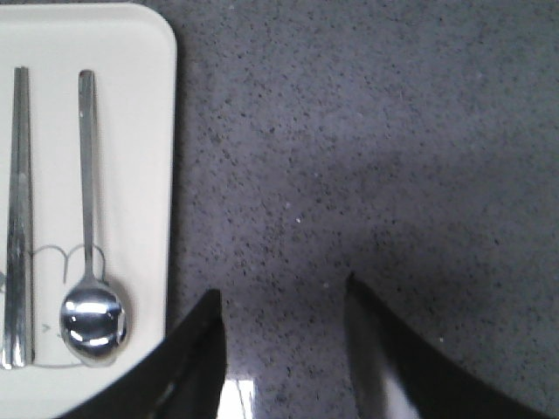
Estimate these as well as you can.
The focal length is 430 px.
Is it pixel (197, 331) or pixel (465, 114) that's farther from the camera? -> pixel (465, 114)
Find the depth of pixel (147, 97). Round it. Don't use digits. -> twenty-eight centimetres
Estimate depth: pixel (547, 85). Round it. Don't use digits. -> twenty-nine centimetres
